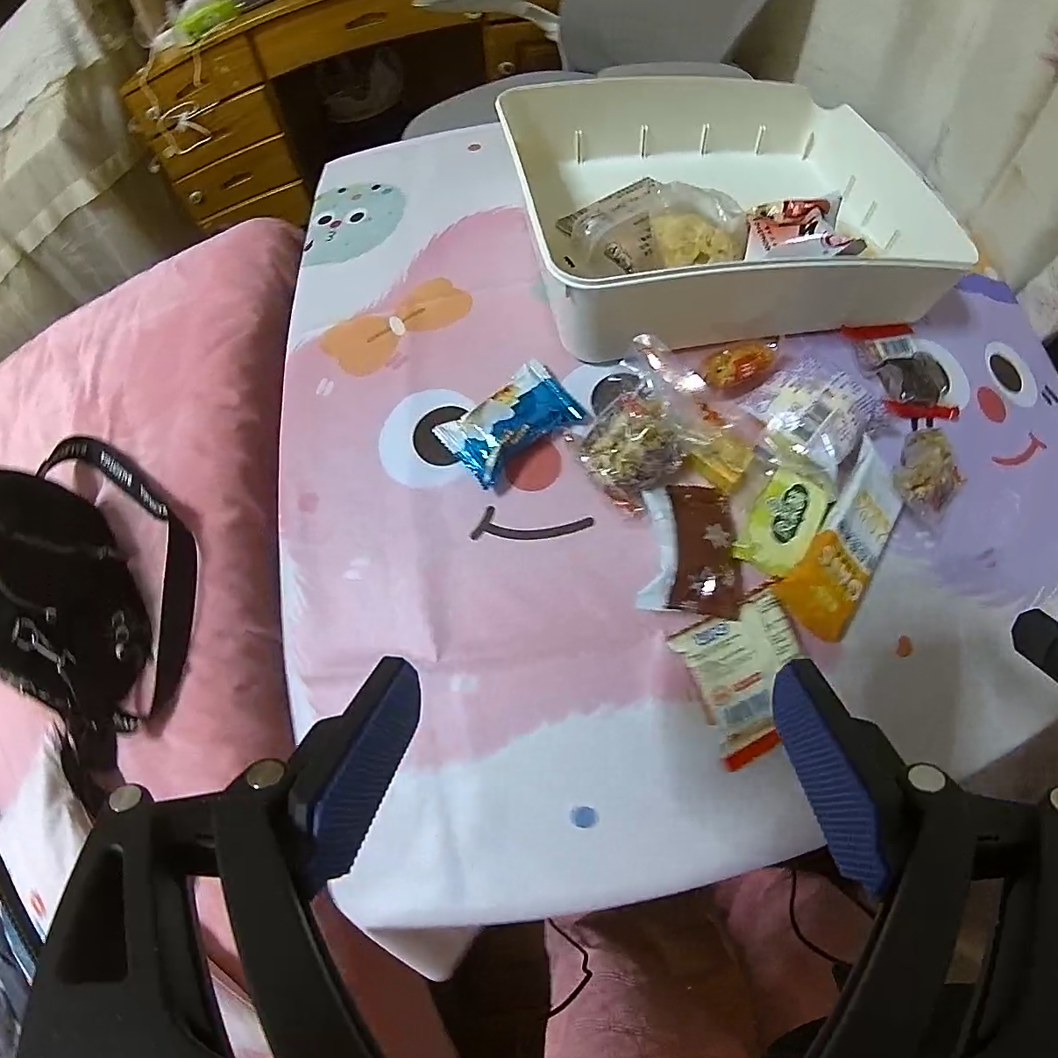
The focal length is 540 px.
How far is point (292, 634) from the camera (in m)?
0.281
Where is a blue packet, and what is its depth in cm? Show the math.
Location: (510, 421)
Endpoints: (459, 464), (564, 386)
Size in pixels = √((564 - 459)² + (464 - 386)²) = 131 px
Real size ≈ 7.7 cm
Distance = focal length · real size / size in pixels = 540 · 7.7 / 131 = 31.7 cm
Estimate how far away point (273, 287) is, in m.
0.542
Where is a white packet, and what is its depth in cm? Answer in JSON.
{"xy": [738, 677], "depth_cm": 26.9}
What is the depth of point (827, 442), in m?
0.281
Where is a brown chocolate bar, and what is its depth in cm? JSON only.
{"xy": [695, 558], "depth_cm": 27.4}
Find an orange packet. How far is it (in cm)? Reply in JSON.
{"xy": [826, 592], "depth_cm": 26.6}
